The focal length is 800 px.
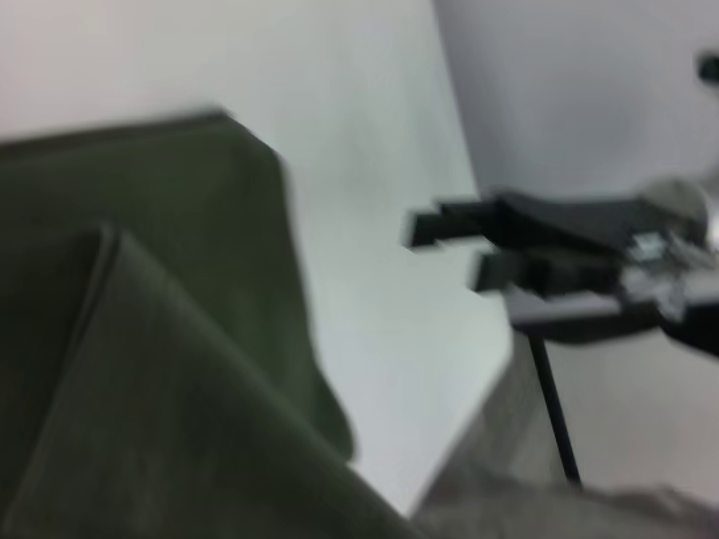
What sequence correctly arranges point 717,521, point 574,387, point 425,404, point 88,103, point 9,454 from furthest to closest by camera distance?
point 574,387, point 717,521, point 425,404, point 88,103, point 9,454

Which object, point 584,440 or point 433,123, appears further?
point 584,440

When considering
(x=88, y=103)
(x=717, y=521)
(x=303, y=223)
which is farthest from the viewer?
(x=717, y=521)

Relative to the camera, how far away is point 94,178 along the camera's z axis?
33.8 cm

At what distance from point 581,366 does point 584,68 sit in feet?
6.733

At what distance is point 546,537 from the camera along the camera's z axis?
1.297 metres

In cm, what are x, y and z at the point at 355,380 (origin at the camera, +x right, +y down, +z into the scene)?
(-0.3, 7.0, 50.9)

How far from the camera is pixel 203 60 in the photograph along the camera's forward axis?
0.416 metres

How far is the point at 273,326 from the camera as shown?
16.96 inches

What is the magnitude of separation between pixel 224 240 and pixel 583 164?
44.8 centimetres

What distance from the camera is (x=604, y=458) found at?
2.723 metres

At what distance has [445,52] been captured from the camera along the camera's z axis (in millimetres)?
710

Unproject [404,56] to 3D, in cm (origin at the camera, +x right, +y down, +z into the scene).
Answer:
(3.5, -16.7, 63.5)

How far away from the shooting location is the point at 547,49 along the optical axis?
0.725 metres

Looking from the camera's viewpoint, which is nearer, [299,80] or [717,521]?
[299,80]

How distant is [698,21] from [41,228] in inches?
22.36

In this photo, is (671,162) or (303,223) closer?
(303,223)

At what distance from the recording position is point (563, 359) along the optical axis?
2.655 metres

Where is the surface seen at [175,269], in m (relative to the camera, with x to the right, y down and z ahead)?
(-0.085, 0.000, 0.371)

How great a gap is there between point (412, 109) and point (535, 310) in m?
0.257

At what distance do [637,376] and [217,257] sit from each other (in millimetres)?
2388

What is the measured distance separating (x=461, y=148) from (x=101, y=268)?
0.458 m

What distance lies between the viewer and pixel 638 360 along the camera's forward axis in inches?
100.09
